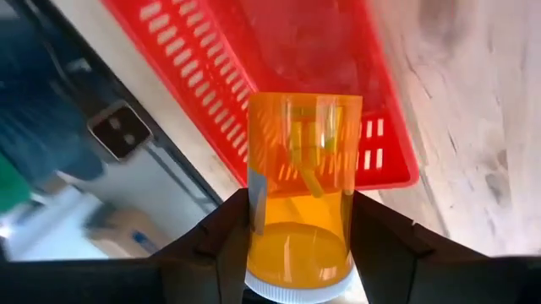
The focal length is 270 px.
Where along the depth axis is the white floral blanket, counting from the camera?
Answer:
Not in this picture.
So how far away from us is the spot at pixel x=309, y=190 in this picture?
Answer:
8 centimetres.
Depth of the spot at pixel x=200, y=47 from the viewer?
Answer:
17 centimetres.
